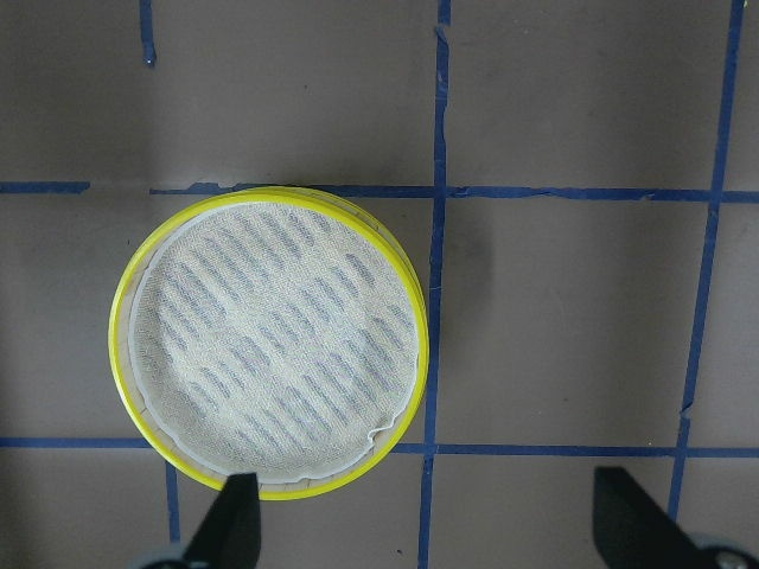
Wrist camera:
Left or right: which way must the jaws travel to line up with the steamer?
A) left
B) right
A

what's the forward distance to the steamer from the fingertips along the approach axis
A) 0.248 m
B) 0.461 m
A

